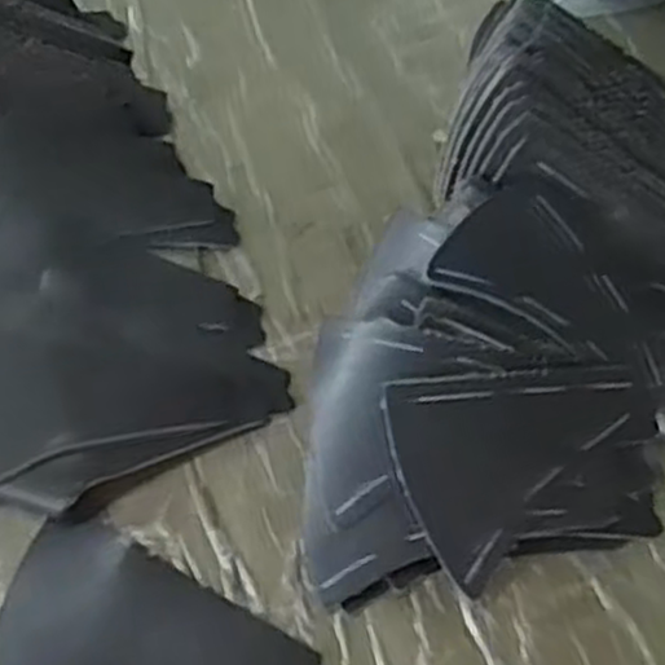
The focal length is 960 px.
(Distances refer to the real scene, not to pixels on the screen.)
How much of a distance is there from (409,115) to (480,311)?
0.152 meters

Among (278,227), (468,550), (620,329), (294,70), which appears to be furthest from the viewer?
(294,70)

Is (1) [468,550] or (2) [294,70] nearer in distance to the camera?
(1) [468,550]

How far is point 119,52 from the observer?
1.630 ft

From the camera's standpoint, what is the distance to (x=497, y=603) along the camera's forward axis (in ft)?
1.315

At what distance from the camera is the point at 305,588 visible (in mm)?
393

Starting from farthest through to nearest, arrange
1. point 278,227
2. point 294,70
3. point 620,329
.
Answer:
point 294,70 > point 278,227 > point 620,329

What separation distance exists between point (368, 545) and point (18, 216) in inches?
8.77

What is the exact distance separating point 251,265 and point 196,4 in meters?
0.184

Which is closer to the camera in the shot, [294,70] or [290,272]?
[290,272]

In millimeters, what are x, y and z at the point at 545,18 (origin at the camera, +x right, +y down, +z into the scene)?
(108, -160, 486)

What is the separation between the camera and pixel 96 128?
1.542 feet

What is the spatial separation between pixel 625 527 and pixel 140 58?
0.342 m

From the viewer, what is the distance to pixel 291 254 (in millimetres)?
474

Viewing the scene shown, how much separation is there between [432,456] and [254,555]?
0.273ft

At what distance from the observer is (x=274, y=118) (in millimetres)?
514

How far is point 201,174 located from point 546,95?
0.577 ft

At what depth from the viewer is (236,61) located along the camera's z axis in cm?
53.0

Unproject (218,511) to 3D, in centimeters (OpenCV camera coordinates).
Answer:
(-4.8, 7.4, 40.4)

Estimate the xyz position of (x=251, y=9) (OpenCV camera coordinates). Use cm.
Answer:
(-4.8, -19.0, 55.2)

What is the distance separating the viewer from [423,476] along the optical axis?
0.387 metres

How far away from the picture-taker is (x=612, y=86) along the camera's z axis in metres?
0.486
